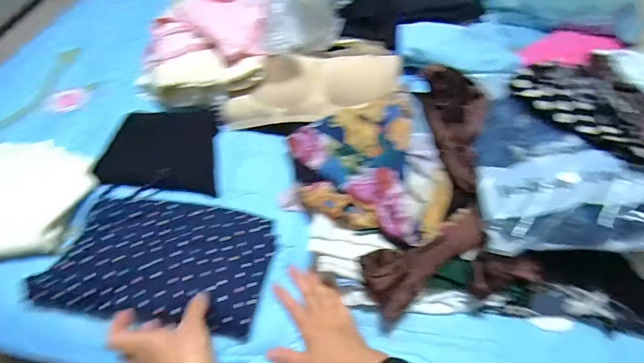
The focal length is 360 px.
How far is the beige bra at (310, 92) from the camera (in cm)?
66.6
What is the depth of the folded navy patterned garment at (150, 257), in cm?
50.2
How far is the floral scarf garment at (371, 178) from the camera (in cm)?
55.1
